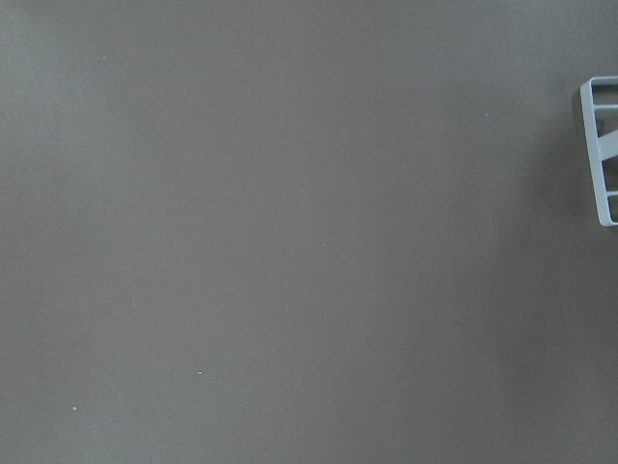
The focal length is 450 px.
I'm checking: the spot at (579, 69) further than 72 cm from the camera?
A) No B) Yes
A) No

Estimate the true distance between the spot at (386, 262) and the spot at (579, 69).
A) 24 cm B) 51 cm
A) 24 cm

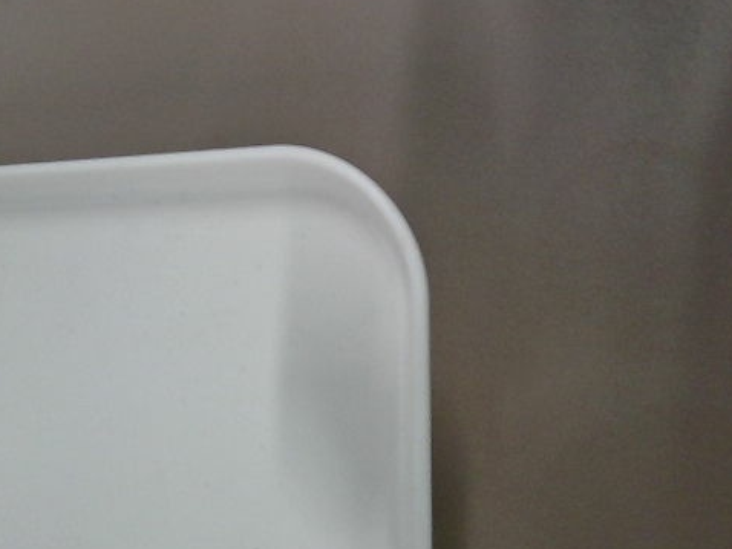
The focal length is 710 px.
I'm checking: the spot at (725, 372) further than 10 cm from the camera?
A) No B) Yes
B) Yes

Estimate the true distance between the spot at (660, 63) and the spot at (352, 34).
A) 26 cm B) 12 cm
B) 12 cm

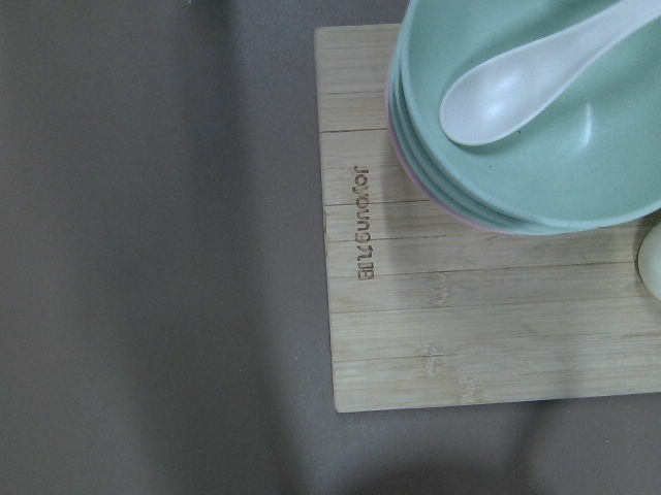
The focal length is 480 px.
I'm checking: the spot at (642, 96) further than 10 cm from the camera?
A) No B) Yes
B) Yes

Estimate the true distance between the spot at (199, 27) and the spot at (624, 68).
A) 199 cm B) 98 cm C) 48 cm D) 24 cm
D) 24 cm

